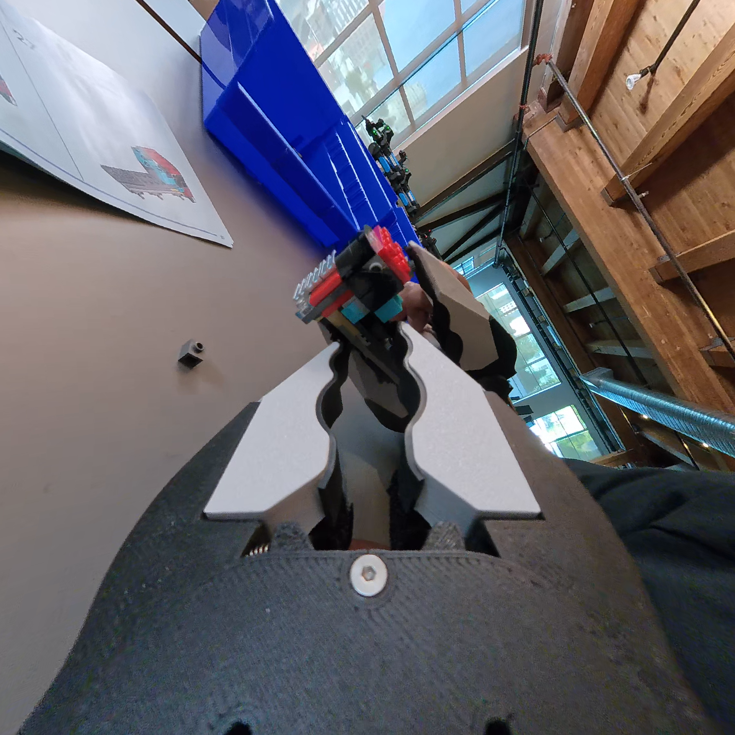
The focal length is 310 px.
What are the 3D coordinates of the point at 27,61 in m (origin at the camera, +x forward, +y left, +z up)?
(0.151, 0.166, 0.150)

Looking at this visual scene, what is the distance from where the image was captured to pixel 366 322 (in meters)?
0.138

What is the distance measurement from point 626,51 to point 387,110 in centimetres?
245.5

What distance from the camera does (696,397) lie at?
158.72 inches

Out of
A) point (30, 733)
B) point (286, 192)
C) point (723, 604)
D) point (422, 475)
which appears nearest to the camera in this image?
point (30, 733)

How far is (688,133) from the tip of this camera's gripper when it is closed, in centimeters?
459.8

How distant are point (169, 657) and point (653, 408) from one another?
19.768ft

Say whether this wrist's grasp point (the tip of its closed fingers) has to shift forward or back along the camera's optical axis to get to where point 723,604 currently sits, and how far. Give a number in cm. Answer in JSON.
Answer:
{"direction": "forward", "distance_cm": 4.6}

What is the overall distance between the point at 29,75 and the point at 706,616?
483mm

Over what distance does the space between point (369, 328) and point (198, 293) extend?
0.113 meters

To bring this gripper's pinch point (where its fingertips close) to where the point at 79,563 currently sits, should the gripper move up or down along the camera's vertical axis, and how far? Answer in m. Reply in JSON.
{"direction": "down", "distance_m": 0.073}

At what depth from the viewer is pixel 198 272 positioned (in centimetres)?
19.0

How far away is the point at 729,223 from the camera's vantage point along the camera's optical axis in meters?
3.062

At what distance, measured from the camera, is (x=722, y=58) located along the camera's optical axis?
2.121m

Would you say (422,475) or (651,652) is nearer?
(651,652)

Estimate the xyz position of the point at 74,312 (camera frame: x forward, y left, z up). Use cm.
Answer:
(12.0, 11.4, 2.2)

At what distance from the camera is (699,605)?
203 mm

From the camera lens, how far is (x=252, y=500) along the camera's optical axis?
66mm

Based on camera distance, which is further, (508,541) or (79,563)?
(79,563)

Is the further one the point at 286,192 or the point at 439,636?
the point at 286,192

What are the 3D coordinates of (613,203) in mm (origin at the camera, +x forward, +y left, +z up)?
(4181, -3334, 2219)

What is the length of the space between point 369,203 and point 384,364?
14.23 inches

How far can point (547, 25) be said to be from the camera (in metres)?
3.273

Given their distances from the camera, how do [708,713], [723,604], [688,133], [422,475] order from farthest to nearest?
[688,133]
[723,604]
[708,713]
[422,475]

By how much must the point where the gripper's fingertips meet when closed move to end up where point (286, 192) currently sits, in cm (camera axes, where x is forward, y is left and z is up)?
(19.3, 9.1, 18.0)

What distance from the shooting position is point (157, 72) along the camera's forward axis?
264 millimetres

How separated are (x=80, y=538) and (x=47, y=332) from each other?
0.072 metres
